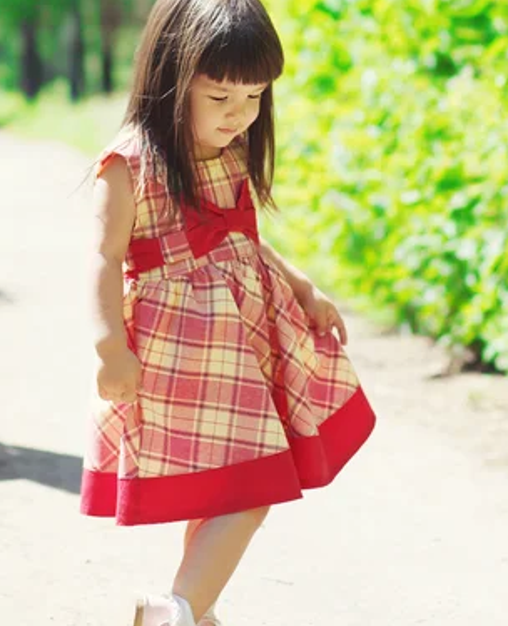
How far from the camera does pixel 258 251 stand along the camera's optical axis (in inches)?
130

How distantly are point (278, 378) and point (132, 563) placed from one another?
1.03m

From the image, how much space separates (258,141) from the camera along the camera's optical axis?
11.1ft

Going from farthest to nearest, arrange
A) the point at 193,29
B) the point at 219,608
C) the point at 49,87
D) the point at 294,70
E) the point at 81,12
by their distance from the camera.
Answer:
the point at 49,87, the point at 81,12, the point at 294,70, the point at 219,608, the point at 193,29

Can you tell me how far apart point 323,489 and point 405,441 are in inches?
30.7

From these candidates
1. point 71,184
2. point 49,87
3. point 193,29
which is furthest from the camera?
point 49,87

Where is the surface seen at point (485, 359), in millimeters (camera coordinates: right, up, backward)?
(1043, -210, -6117)

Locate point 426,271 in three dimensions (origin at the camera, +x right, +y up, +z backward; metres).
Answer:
(0.83, 0.20, -6.45)

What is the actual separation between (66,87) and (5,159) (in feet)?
99.4

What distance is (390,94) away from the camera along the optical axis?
6.49 meters

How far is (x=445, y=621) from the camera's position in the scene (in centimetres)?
351

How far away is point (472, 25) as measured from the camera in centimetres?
616

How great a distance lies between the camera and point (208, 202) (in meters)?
3.21

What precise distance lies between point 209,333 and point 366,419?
511 mm

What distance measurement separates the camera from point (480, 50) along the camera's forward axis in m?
5.94

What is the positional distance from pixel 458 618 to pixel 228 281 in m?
1.12

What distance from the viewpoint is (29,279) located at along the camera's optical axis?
985 cm

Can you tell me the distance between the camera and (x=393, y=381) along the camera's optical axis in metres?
6.64

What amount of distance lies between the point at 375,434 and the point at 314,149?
2821 mm

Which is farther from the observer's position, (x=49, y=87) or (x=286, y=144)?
(x=49, y=87)

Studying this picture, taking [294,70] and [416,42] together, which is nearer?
[416,42]

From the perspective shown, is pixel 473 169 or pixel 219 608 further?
pixel 473 169

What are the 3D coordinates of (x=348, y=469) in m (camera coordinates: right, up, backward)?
(0.35, -0.58, -5.05)
